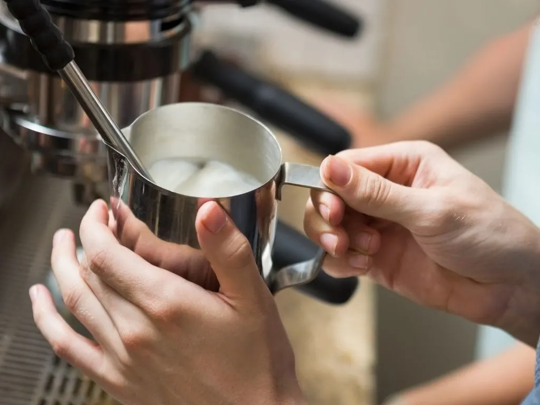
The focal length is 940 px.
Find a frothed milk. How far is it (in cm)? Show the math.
Pixel: (201, 177)
Edge pixels: (150, 171), (260, 185)
Span in pixels = sqrt((260 - 150)^2 + (185 - 171)^2) = 111 px
True span: about 5.3 cm
Distance = focal length * true span / span in pixels = 940 * 5.3 / 111 = 44.9 cm
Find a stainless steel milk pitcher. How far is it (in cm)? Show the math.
Pixel: (223, 148)
Edge pixels: (108, 144), (322, 251)
Span in pixels = sqrt((322 - 108)^2 + (251 - 144)^2) = 239 px
True span: about 11.1 cm
Distance = focal length * true span / span in pixels = 940 * 11.1 / 239 = 43.7 cm
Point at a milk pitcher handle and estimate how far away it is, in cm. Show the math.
Pixel: (316, 257)
Edge pixels: (292, 163), (319, 298)
Span in pixels = sqrt((319 - 292)^2 + (298 - 163)^2) = 138 px
True span: about 6.7 cm
Distance = focal length * true span / span in pixels = 940 * 6.7 / 138 = 45.6 cm
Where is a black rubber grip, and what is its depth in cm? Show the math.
Pixel: (273, 105)
Edge pixels: (196, 61), (348, 148)
Span in pixels = sqrt((348 - 196)^2 + (148 - 61)^2) = 175 px
True span: about 10.9 cm
Distance = focal length * true span / span in pixels = 940 * 10.9 / 175 = 58.5 cm
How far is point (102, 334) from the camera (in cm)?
43.8
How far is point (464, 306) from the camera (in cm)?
53.4
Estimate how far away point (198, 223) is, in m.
0.398
